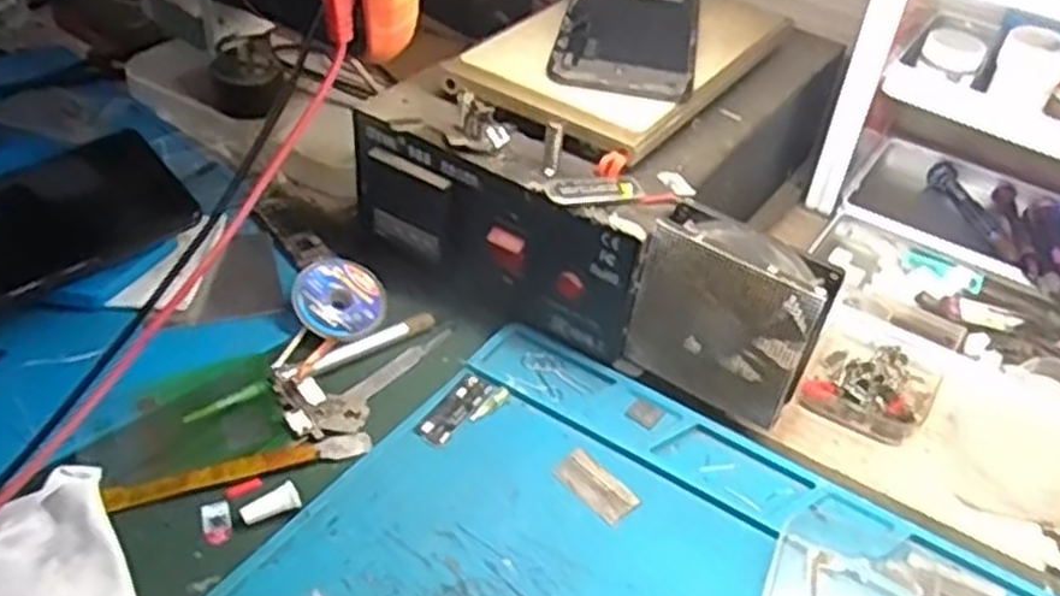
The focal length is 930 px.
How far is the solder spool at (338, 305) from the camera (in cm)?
46.1
